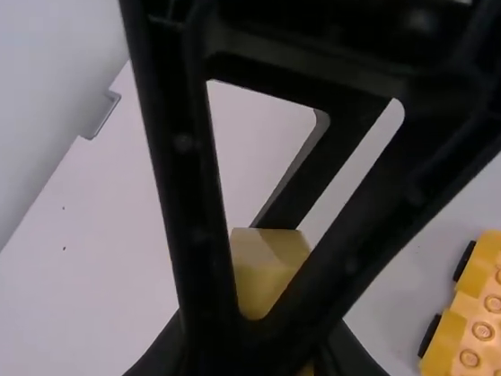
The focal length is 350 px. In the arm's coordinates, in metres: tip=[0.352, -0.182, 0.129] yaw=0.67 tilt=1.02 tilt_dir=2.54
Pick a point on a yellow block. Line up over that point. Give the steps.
Yellow block: at (264, 269)
Spot straight below the gripper: (362, 338)
Error right in the image ≈ 0.016 m (measured parallel to the ground, though from here the point appears left of the landing spot)
Error up in the image ≈ 0.003 m
Image right, in the arm's axes = (cos(yaw), sin(yaw)) = (cos(0.67), sin(0.67)) = (0.784, 0.621)
Image up, in the arm's axes = (-sin(yaw), cos(yaw)) = (-0.621, 0.784)
Move = error right × image right + error up × image up = 0.016 × (0.784, 0.621) + 0.003 × (-0.621, 0.784) = (0.011, 0.012) m
New position = tip + move = (0.352, -0.182) + (0.011, 0.012) = (0.363, -0.170) m
Distance to move = √(0.011² + 0.012²) = 0.016 m
Lined up already (within 0.02 m)? 0.016 < 0.02, so yes
